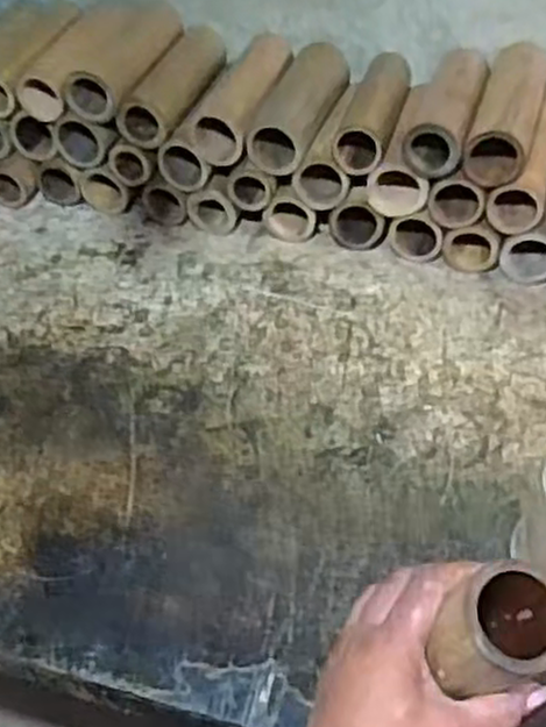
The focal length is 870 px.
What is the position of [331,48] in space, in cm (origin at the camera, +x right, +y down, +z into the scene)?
(6.1, -33.6, 96.5)

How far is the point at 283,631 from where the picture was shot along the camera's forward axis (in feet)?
2.023

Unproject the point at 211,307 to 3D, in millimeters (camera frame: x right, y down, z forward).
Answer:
(-62, -53, 864)

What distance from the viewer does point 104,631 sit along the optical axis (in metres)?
0.620

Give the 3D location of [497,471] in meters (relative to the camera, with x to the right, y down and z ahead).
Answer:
(0.182, 0.090, 0.710)

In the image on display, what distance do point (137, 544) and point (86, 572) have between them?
1.77 inches

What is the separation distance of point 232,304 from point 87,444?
0.701ft

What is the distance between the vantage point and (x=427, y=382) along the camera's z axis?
30.81 inches

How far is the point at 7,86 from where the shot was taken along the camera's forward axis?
2.959ft

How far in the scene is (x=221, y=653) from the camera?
0.605 metres

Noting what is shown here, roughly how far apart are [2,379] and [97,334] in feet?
0.327

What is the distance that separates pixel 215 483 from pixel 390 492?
14.2 centimetres

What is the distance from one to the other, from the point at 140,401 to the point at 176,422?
0.042m

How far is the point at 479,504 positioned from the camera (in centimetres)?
68.9

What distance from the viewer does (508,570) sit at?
433mm

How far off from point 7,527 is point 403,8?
0.648 m

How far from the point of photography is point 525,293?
34.30 inches

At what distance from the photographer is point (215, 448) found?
0.734 m
